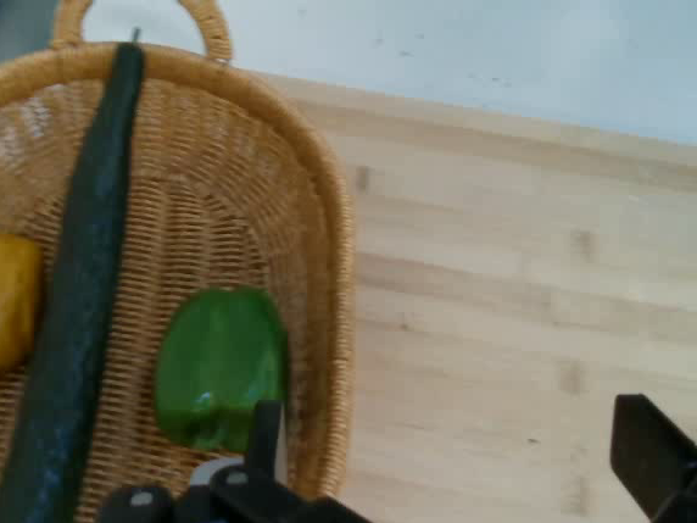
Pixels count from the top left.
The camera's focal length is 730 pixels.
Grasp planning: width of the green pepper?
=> Probably around 2.6 inches.
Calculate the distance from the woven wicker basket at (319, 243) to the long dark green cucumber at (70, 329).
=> 5.9 inches
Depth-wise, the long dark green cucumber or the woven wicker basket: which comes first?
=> Looks like the long dark green cucumber.
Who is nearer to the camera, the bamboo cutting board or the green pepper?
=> The green pepper is nearer.
